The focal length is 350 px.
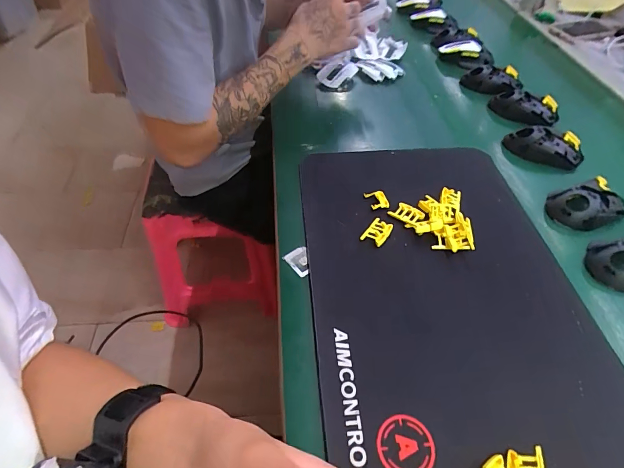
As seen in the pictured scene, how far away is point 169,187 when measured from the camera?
31.57 inches

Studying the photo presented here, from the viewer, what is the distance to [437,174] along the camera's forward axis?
1.945 ft

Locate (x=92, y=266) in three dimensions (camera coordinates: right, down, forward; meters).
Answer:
(-0.723, 0.107, 1.153)

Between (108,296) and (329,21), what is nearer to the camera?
(329,21)

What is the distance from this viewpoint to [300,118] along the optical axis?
0.760 meters

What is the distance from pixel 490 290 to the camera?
0.456 metres

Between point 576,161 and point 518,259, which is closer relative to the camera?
point 518,259

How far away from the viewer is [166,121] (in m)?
0.446

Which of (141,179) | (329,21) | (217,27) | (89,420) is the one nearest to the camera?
(89,420)

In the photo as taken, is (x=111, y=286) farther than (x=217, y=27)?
Yes

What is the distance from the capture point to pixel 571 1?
1055 mm

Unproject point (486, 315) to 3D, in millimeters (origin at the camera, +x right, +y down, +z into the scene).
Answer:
(232, 109, 466)

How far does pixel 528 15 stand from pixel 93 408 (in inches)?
55.12

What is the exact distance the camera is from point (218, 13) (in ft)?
1.367

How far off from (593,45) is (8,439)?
1.278 metres

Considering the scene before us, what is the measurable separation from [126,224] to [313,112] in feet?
3.370

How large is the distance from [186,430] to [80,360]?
14.3cm

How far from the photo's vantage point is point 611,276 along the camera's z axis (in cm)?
41.8

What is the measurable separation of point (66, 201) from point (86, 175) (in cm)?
14.0

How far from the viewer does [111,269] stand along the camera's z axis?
115.2 centimetres

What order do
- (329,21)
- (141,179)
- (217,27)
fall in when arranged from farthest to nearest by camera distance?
(141,179) > (329,21) > (217,27)

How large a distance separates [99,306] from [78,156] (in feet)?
2.713

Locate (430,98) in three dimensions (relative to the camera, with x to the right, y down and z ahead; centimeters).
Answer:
(24.6, -28.2, 72.7)
